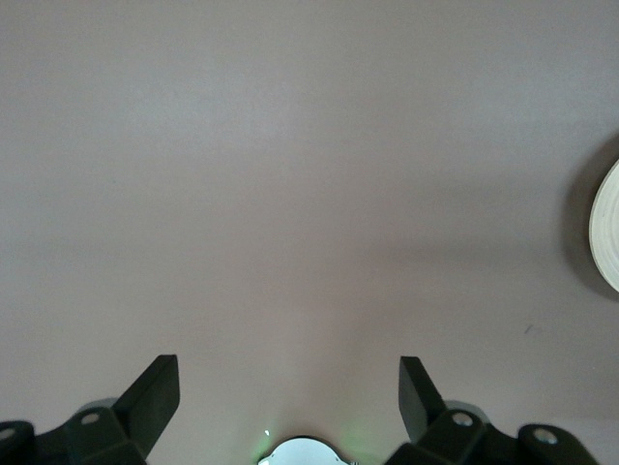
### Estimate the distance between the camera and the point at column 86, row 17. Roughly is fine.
about 57 cm

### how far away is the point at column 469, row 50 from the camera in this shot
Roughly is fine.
about 55 cm

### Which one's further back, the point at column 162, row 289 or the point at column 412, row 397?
the point at column 162, row 289

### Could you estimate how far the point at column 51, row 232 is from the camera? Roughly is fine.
about 66 cm

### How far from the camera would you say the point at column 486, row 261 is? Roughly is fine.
about 62 cm

